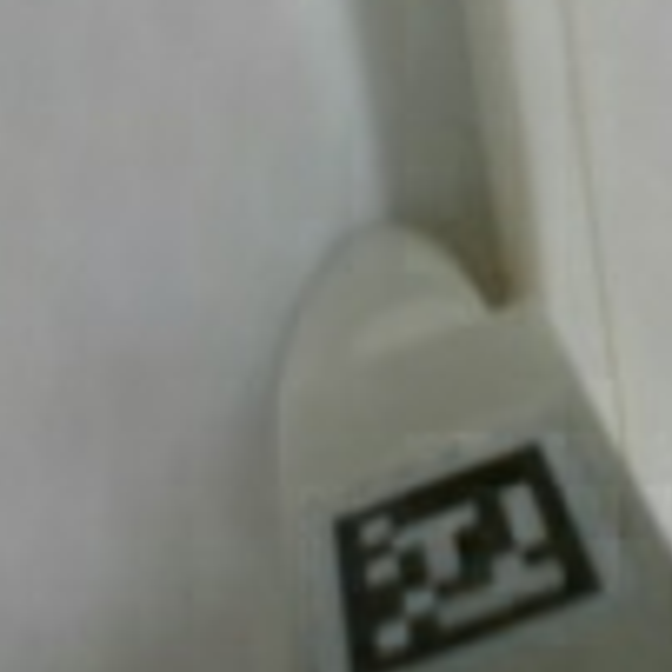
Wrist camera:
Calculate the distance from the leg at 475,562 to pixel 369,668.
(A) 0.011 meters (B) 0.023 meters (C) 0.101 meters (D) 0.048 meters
(A)
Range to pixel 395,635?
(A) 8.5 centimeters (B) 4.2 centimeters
(A)
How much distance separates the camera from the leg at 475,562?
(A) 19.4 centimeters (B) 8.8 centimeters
(B)
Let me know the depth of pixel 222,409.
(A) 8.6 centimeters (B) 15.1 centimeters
(B)
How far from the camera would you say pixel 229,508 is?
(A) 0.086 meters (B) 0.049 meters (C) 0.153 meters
(C)
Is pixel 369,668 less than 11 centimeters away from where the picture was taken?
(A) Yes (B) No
(A)
